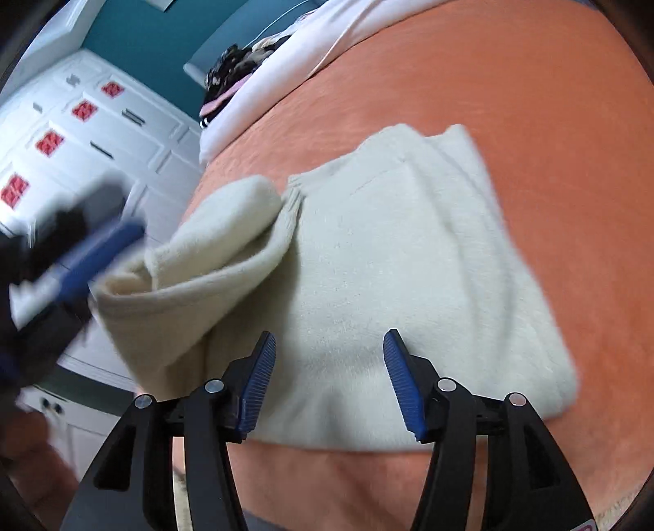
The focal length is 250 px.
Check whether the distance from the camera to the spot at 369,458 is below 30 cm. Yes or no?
Yes.
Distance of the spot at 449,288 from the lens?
Approx. 13.3 cm.
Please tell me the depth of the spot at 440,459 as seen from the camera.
Approx. 4.4 cm.
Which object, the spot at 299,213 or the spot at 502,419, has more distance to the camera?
The spot at 299,213.
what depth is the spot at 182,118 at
Approx. 162.6 cm.
